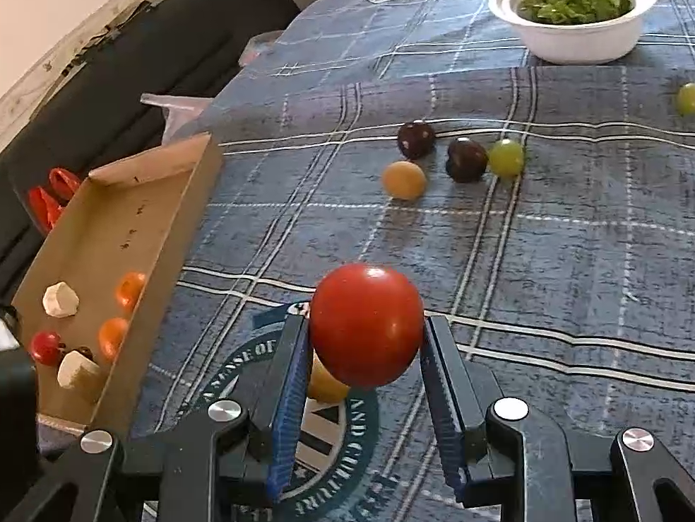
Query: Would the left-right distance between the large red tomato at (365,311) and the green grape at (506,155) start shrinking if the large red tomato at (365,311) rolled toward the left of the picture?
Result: no
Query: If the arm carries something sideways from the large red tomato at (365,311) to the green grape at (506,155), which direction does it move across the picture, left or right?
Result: right
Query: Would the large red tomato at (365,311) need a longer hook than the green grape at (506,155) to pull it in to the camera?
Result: no
